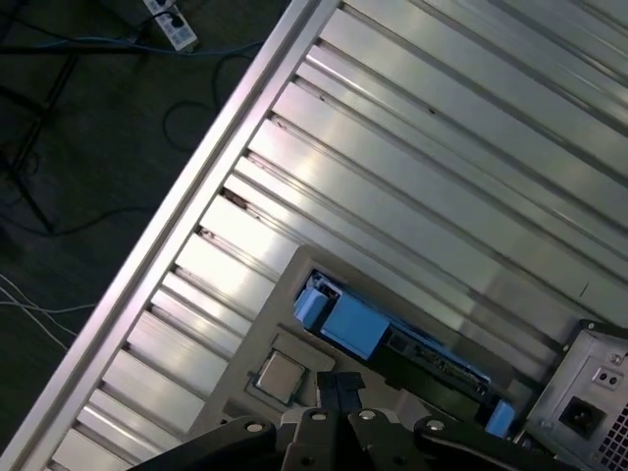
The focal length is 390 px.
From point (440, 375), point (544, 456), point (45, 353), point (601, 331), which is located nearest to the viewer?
point (544, 456)

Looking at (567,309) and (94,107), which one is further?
(94,107)

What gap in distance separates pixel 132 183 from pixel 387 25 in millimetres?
1018

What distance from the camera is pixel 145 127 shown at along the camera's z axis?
3.847 feet

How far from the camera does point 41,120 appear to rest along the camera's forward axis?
1.146 meters

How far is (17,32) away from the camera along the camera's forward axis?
1.153 meters

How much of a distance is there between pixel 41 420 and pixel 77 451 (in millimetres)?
41

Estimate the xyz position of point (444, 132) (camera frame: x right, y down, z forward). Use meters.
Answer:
(0.120, -0.097, 0.350)

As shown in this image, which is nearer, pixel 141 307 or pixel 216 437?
pixel 216 437

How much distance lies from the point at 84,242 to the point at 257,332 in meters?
1.050

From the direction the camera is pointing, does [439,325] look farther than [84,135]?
No

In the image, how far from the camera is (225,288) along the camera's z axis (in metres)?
0.342

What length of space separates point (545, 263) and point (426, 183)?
0.128 m

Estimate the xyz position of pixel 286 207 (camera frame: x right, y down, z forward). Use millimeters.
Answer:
(-23, -29, 346)

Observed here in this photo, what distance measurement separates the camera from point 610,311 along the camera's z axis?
0.344 metres

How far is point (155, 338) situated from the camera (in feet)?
1.115

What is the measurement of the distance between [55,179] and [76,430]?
106.0cm

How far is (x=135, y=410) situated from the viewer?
1.110 ft

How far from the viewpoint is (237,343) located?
0.340 metres

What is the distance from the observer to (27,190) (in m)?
1.158

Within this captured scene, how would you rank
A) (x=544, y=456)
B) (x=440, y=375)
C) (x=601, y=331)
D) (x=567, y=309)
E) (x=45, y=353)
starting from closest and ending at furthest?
1. (x=544, y=456)
2. (x=440, y=375)
3. (x=601, y=331)
4. (x=567, y=309)
5. (x=45, y=353)

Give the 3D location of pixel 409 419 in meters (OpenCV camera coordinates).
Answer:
(0.081, 0.148, 0.320)

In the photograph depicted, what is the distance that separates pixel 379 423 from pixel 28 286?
4.496 feet
